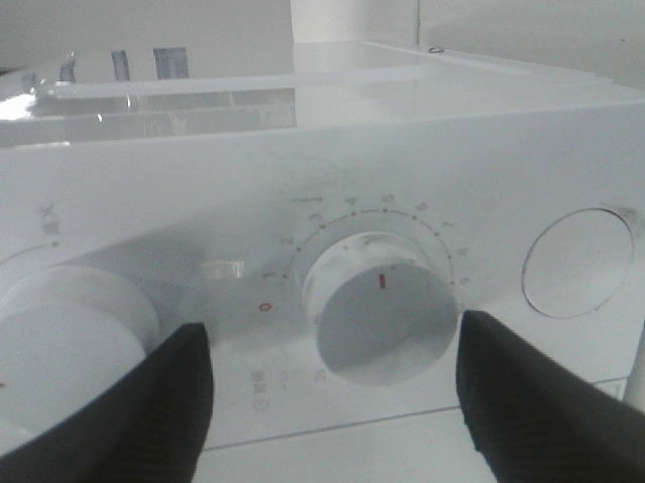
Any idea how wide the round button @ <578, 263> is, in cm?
3.5 centimetres

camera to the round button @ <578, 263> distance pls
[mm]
145 millimetres

